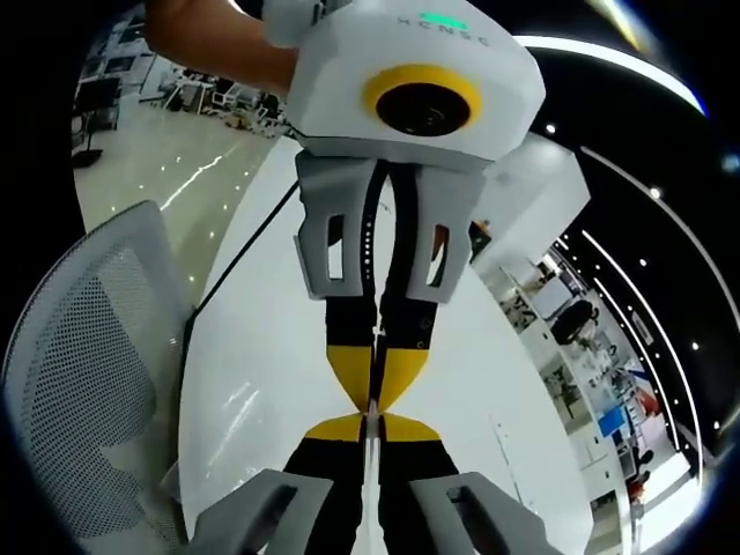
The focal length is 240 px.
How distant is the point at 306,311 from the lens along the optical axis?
15.30 inches

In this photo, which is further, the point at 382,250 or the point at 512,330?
the point at 512,330

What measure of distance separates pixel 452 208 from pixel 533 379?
0.990 meters

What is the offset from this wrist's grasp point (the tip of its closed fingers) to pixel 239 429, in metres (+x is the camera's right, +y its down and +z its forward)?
(-0.151, 0.086, 0.081)

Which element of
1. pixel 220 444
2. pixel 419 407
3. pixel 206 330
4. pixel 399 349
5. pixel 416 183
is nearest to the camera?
pixel 416 183

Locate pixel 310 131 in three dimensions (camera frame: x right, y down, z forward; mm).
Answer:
(-19, -52, 63)

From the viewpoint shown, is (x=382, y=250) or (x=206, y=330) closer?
(x=206, y=330)

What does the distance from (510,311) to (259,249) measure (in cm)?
281.1

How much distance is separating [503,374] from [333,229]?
733 millimetres

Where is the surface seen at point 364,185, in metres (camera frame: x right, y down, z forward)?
(-0.003, -0.048, 0.099)

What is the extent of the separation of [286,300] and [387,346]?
11.55 inches

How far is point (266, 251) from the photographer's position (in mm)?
426

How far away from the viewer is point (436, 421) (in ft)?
1.235

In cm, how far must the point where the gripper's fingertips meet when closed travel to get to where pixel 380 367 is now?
1.9

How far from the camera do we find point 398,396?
0.131 metres

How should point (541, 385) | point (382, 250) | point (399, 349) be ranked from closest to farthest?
1. point (399, 349)
2. point (382, 250)
3. point (541, 385)

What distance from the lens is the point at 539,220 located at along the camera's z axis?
2223 millimetres

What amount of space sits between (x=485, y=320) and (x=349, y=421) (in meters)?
0.872

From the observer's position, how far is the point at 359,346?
12.1 centimetres

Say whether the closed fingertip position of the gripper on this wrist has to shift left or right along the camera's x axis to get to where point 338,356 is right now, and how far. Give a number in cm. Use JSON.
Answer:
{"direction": "left", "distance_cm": 2.8}

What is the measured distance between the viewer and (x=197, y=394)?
0.202m

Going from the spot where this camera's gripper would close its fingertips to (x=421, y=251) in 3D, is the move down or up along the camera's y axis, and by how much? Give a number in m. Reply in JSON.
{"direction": "up", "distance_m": 0.076}

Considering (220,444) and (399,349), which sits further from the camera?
(220,444)

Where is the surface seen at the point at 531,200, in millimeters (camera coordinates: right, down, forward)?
(1755, -1056, 2125)

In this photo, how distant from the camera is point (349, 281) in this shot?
111 mm

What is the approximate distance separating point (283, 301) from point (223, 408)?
0.653 ft

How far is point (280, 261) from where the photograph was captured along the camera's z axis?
43.1cm
